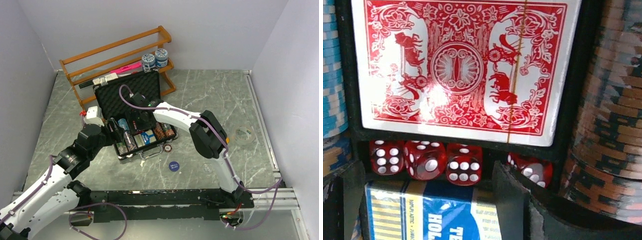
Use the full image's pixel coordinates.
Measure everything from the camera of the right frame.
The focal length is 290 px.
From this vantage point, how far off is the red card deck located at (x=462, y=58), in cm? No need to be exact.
12 centimetres
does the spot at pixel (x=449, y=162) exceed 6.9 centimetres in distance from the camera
yes
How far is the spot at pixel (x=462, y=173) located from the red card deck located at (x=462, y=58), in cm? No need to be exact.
6 centimetres
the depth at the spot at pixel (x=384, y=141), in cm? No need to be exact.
14 centimetres
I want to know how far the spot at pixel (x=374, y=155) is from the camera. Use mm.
140 millimetres
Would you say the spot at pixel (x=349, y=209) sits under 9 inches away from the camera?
yes
